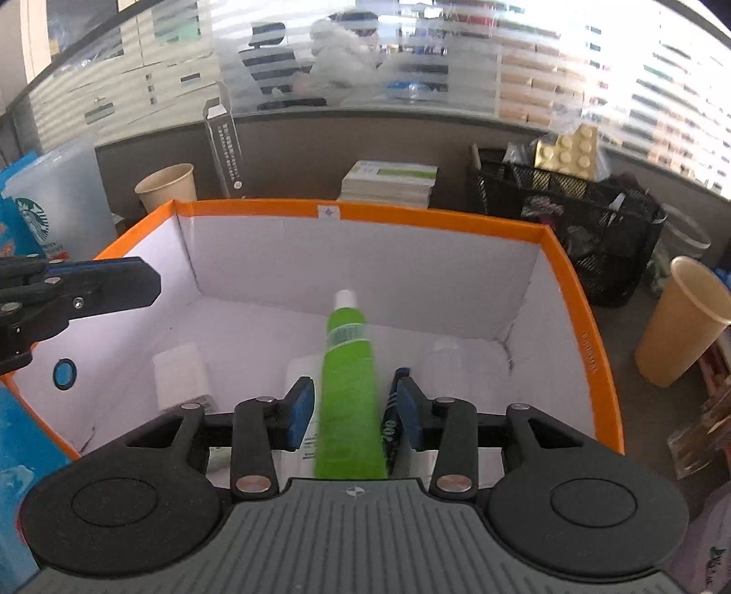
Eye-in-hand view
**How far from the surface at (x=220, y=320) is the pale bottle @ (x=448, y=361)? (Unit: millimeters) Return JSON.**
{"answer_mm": 192}

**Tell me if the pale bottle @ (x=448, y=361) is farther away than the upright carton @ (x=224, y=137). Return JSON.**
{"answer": false}

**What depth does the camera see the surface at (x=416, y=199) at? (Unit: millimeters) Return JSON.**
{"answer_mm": 324}

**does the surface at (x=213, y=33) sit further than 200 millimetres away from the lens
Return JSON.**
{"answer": true}

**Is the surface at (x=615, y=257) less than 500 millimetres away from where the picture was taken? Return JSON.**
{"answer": true}

